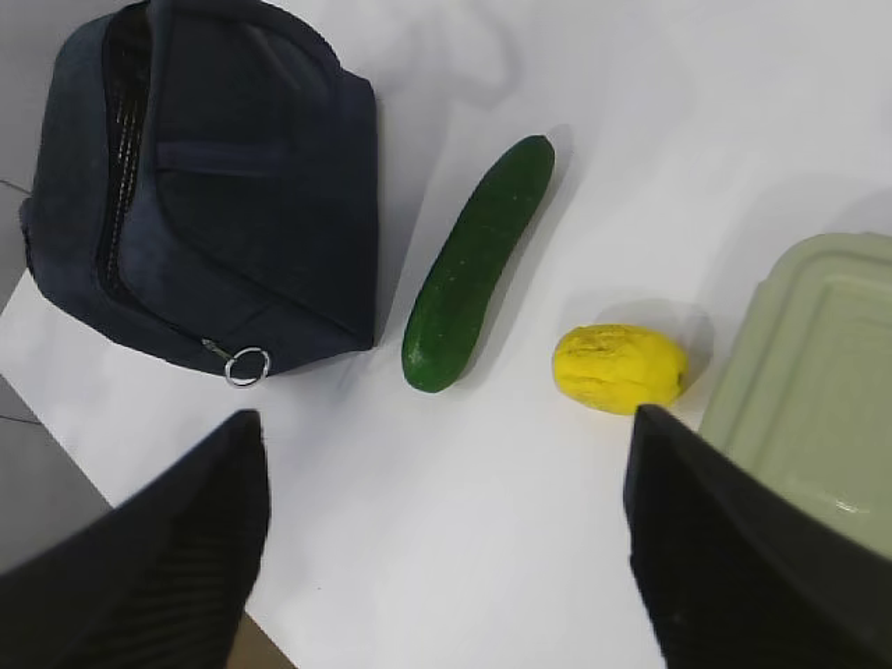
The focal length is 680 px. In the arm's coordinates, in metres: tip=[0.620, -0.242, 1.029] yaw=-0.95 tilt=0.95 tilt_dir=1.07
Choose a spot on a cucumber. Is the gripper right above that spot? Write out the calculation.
Cucumber: pixel (477, 259)
Spot straight below the gripper: (718, 538)
Offset right in the image ≈ -0.107 m
Offset up in the image ≈ 0.164 m
Image right, in the arm's axes = (cos(yaw), sin(yaw)) = (cos(-0.95), sin(-0.95)) = (0.582, -0.813)
Image up, in the arm's axes = (-sin(yaw), cos(yaw)) = (0.813, 0.582)
Move = offset right × image right + offset up × image up = -0.107 × (0.582, -0.813) + 0.164 × (0.813, 0.582) = (0.071, 0.182) m
Goal = tip + move = (0.620, -0.242) + (0.071, 0.182) = (0.691, -0.060) m
Length of the move = √(0.071² + 0.182²) = 0.195 m
Lined up (within 0.02 m)? 0.195 ≥ 0.02, so no
